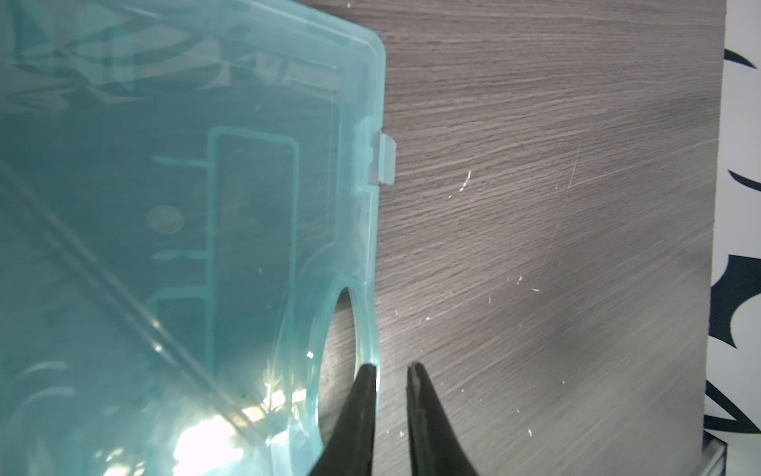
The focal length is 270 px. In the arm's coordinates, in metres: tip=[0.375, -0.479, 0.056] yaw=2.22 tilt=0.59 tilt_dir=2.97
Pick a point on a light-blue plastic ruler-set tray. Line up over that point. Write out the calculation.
Light-blue plastic ruler-set tray: at (196, 151)
Going straight down, the gripper lands at: (354, 341)
Offset right in the picture ≈ -0.057 m
Offset up in the picture ≈ 0.076 m
Picture right, in the arm's axes = (cos(yaw), sin(yaw)) = (cos(2.22), sin(2.22)) = (-0.605, 0.797)
Picture up, in the arm's axes = (-sin(yaw), cos(yaw)) = (-0.797, -0.605)
Move = offset right × picture right + offset up × picture up = -0.057 × (-0.605, 0.797) + 0.076 × (-0.797, -0.605) = (-0.026, -0.091) m
Target = tip + move = (0.375, -0.479) + (-0.026, -0.091) = (0.349, -0.570) m
Distance to move = √((-0.026)² + (-0.091)²) = 0.095 m
Lined up before moving (within 0.02 m)? 0.095 ≥ 0.02, so no
